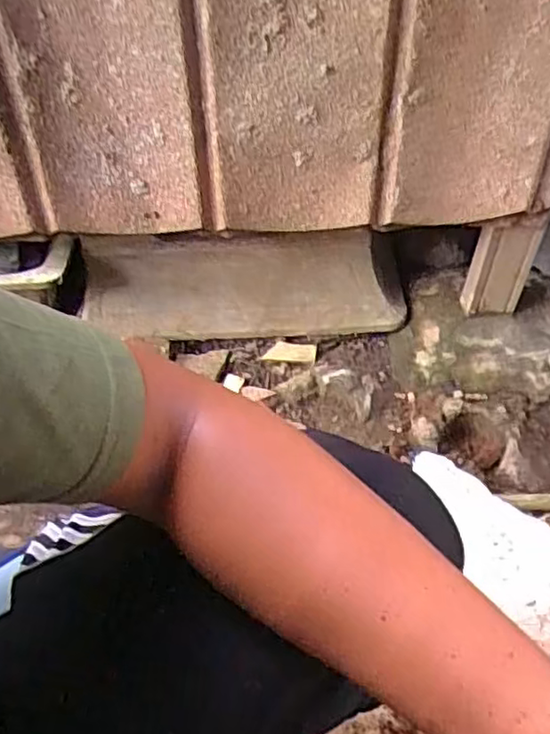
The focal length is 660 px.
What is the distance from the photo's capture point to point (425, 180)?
75.6 centimetres

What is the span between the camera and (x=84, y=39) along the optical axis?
0.66 m

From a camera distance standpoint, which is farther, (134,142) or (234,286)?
(234,286)

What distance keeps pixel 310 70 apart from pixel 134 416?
0.46 m

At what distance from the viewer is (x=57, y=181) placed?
2.456 ft

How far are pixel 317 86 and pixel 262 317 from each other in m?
0.41

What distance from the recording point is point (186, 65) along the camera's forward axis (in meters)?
0.66

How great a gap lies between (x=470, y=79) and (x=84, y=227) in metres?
0.46

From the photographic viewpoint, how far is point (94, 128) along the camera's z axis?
71.2 cm

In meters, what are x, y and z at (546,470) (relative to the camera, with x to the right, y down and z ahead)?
(0.374, 0.142, 0.907)

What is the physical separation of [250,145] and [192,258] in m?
0.29

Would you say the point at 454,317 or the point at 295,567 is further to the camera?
the point at 454,317

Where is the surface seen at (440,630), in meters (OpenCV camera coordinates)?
(0.074, 0.118, 0.297)

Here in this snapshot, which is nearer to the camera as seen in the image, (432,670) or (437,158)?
(432,670)

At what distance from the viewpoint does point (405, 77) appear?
65.7 centimetres

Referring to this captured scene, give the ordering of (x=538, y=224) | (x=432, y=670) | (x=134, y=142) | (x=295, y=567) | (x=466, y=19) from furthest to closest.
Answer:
(x=538, y=224)
(x=134, y=142)
(x=466, y=19)
(x=295, y=567)
(x=432, y=670)

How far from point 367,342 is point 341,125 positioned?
1.283 feet

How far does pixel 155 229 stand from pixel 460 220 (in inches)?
14.51

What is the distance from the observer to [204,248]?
96.2 cm

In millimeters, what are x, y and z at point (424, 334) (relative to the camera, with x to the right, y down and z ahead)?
(223, -49, 982)

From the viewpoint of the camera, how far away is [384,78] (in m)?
0.66

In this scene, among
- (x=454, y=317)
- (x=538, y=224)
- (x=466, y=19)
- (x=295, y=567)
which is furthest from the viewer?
(x=454, y=317)

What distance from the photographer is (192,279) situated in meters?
1.00
